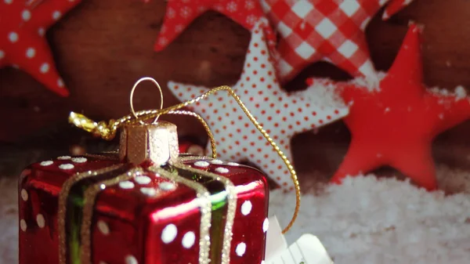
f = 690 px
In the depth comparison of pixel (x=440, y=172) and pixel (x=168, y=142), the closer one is pixel (x=168, y=142).
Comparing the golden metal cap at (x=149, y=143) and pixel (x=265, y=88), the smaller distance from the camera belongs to the golden metal cap at (x=149, y=143).
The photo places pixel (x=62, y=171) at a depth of 0.151m.
